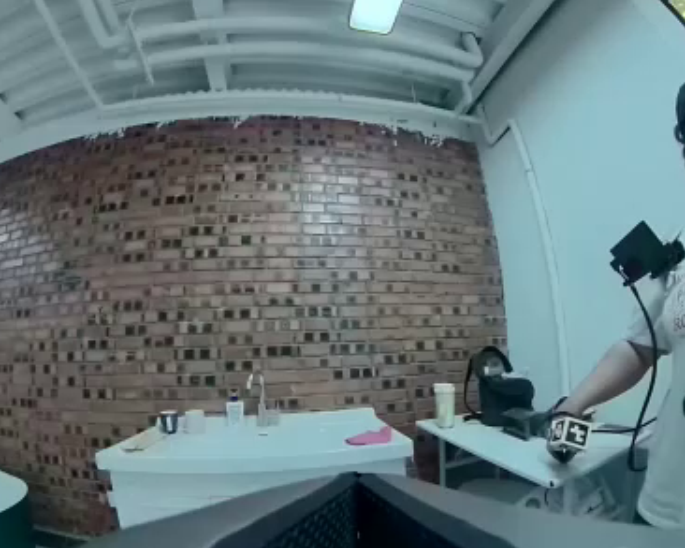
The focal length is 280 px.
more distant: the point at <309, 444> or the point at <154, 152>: The point at <154, 152>
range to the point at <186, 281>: 4.2 feet
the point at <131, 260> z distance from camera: 4.2 feet
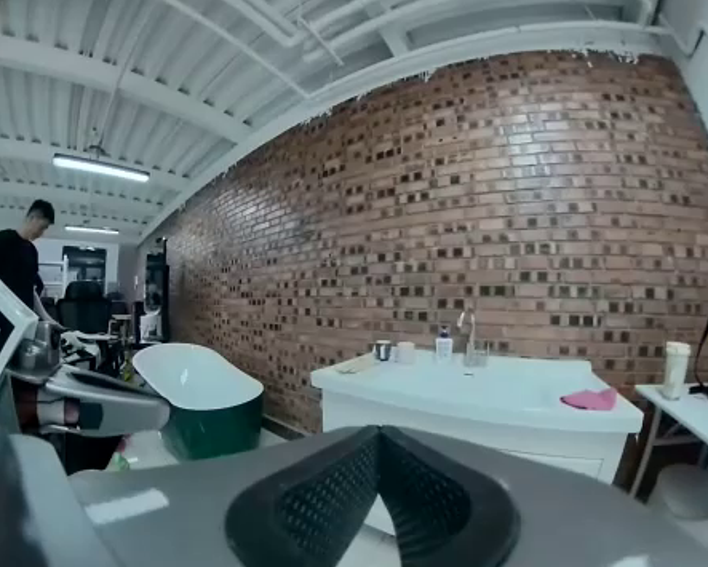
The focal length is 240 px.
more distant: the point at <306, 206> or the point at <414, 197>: The point at <306, 206>
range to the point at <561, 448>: 1.3 feet
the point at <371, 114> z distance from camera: 4.6 feet
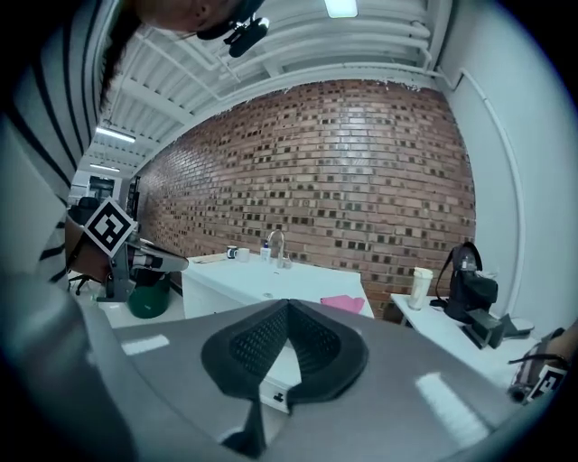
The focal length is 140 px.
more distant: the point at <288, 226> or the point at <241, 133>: The point at <241, 133>
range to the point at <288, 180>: 3.2 feet
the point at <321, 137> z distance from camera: 2.9 feet
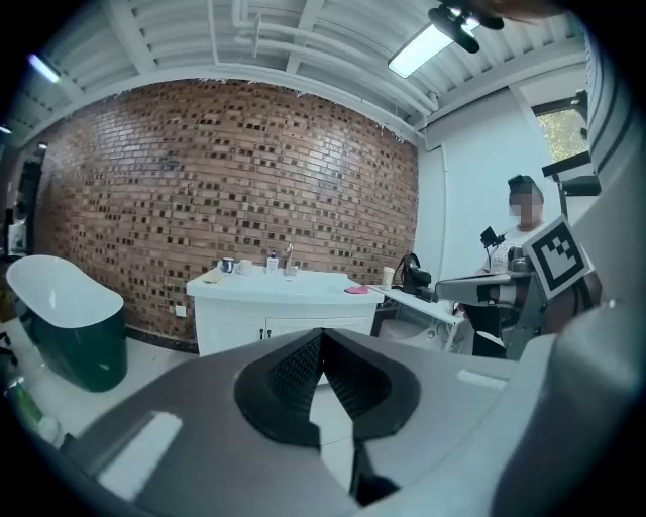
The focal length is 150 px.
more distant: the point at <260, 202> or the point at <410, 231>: The point at <410, 231>
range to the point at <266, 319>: 2.2 feet
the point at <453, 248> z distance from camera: 4.0 feet
